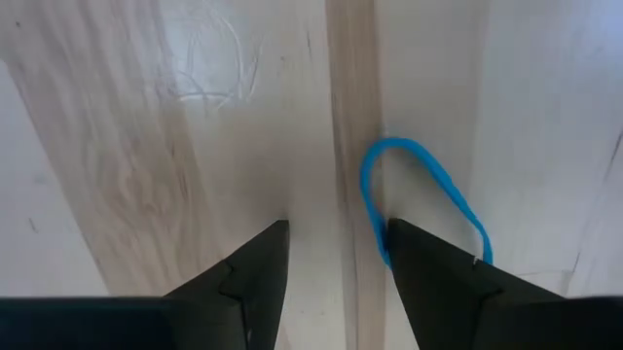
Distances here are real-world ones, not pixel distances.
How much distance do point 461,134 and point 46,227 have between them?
14.4 cm

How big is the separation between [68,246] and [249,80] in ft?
0.296

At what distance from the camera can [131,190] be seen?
10.5cm

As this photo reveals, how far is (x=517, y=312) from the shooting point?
0.049m

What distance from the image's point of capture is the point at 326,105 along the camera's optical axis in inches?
3.75

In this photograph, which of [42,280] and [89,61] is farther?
[42,280]

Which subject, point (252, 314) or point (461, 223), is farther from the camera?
point (461, 223)

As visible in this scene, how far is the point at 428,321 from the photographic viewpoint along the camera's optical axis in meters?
0.078

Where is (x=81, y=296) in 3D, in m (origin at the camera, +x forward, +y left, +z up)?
(0.121, 0.090, -0.046)

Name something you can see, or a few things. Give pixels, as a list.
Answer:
- blue rubber band (419, 190)

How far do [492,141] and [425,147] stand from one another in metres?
0.021

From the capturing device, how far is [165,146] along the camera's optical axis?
99 millimetres

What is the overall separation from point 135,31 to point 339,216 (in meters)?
0.083

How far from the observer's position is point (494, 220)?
112 mm

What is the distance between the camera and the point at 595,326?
0.037 metres

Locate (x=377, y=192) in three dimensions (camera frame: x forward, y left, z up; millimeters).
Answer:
(107, -22, -5)

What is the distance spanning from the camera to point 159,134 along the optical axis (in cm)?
9.8

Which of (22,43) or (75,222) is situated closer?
(22,43)
